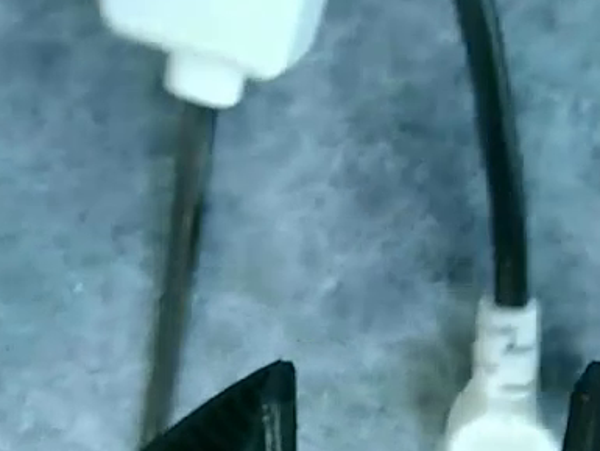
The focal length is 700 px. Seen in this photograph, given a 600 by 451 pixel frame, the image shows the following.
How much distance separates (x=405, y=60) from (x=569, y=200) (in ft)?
0.114

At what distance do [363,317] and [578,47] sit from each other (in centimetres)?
5.9

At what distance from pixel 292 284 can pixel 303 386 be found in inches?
0.91

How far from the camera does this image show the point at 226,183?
0.407 ft

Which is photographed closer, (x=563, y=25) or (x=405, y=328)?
(x=563, y=25)

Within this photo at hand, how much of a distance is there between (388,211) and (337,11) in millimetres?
33

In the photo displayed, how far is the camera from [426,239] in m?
0.120

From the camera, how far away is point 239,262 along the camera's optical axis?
13.0 cm

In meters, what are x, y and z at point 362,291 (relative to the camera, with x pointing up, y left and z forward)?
(-0.012, -0.011, 0.127)

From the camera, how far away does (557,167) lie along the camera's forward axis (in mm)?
109

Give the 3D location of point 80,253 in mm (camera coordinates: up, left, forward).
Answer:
(-5, 41, 137)

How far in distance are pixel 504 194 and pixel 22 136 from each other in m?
0.084

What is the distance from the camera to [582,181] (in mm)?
109

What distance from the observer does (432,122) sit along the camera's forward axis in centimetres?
11.1

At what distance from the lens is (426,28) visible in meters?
0.106

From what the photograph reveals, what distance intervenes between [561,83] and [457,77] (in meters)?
0.016

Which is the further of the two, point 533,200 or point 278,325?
point 278,325

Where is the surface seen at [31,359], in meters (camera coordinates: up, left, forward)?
(-0.028, 0.056, 0.151)

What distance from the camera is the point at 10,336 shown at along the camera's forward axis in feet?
0.491

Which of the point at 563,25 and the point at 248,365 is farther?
the point at 248,365

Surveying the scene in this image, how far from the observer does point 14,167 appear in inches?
5.22
